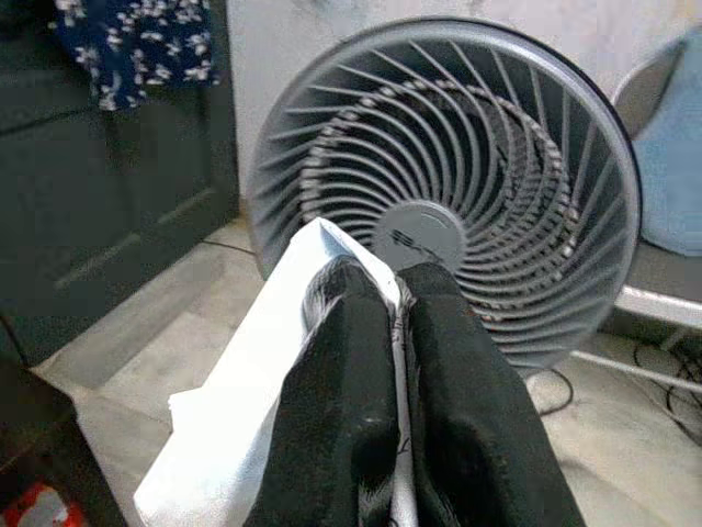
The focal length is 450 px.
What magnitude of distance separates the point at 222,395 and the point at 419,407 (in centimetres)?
4.6

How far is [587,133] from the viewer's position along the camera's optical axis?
25.6cm

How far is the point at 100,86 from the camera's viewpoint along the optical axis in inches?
31.50

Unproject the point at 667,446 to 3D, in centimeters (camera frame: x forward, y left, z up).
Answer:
(91.9, -65.2, -38.4)

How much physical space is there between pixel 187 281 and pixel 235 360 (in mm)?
1164

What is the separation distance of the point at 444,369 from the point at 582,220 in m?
0.252

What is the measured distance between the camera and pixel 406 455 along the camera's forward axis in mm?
66

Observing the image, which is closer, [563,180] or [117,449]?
[563,180]

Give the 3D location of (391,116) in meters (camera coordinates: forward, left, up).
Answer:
(0.278, -0.025, 0.089)

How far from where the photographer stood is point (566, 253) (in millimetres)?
284

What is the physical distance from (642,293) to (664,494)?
415 mm

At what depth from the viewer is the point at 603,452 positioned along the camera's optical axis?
89.5 cm

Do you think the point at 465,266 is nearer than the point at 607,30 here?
Yes

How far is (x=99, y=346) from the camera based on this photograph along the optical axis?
999 mm

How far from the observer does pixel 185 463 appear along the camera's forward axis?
0.293 feet

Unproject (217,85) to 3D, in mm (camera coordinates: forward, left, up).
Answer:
(1194, 356, 466)

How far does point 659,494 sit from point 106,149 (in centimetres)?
129.7

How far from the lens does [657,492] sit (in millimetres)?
847

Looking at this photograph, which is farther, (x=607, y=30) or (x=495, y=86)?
(x=607, y=30)

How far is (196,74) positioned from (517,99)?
93.4cm

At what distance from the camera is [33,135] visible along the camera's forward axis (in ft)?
2.698
